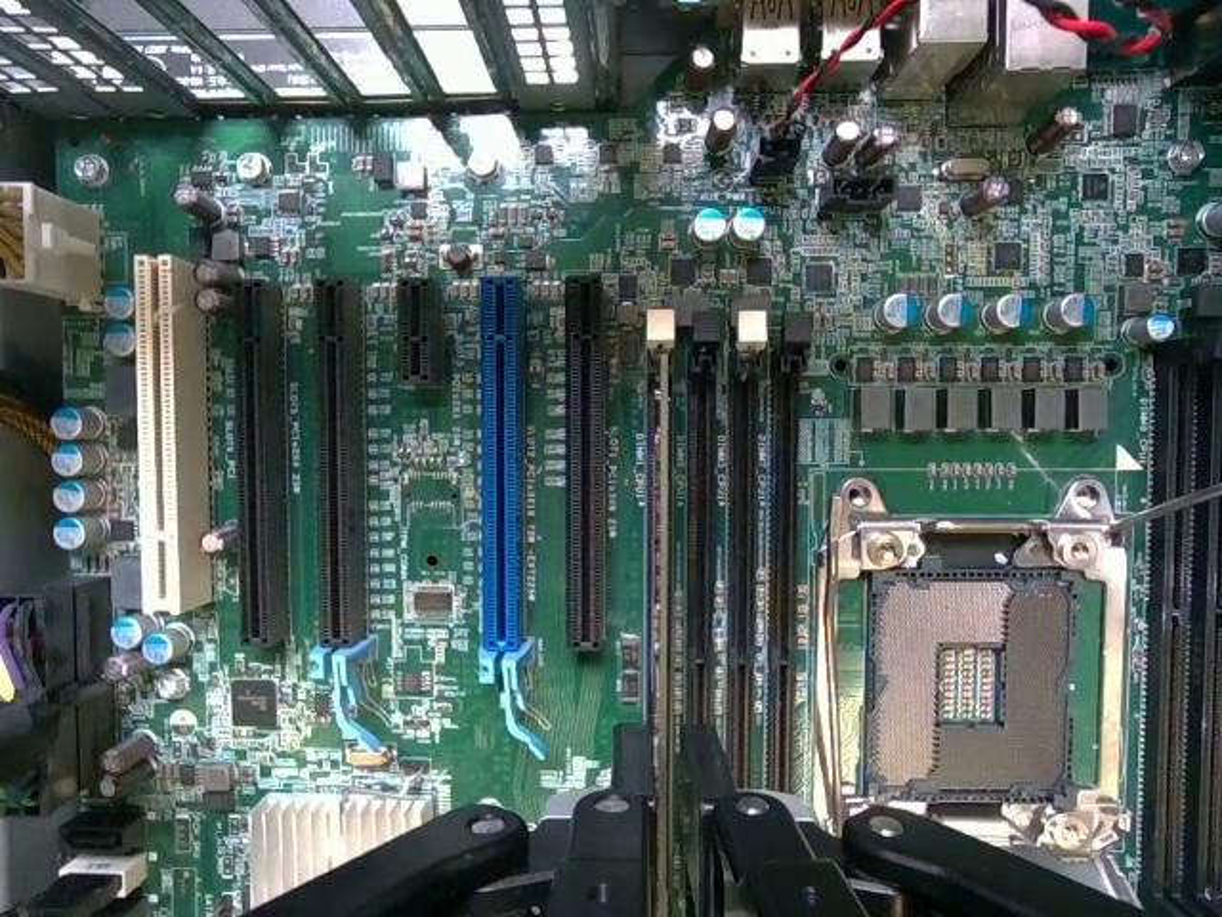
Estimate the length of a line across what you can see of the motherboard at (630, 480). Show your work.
Physical size ≈ 27.2 cm
Edge pixels: (59, 495), (1151, 468)
Size in pixels = √((1151 − 59)² + (495 − 468)²) = 1092 px
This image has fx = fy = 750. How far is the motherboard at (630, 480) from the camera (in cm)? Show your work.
Depth = focal length × physical size / size in pixels = 750 × 27.2 / 1092 = 18.7 cm
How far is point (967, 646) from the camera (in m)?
0.187
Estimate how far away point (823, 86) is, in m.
0.181
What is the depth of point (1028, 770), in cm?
18.8
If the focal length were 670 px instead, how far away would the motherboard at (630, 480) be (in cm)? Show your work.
Depth = focal length × physical size / size in pixels = 670 × 27.2 / 1092 = 16.7 cm
